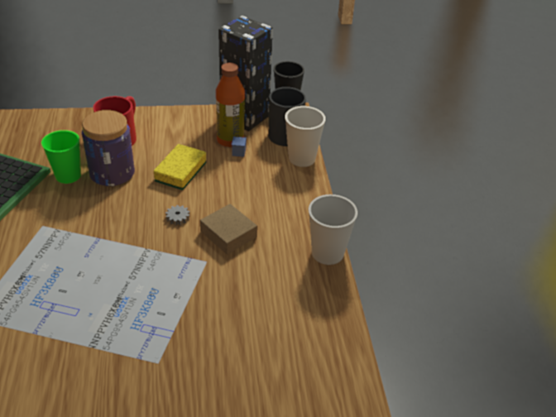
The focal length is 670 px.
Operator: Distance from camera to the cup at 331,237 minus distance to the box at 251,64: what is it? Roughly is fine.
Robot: approx. -0.2 meters
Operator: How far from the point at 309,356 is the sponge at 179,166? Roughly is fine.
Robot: approx. 0.5 meters
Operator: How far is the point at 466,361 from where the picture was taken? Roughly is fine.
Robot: approx. 1.8 meters
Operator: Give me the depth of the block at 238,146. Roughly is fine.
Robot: approx. 1.3 meters
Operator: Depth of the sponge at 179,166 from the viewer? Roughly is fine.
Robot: approx. 1.3 meters
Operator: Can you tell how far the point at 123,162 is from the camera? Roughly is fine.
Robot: approx. 1.2 meters
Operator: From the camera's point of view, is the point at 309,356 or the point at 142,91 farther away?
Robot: the point at 142,91
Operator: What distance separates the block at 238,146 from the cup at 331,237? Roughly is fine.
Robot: approx. 0.3 meters
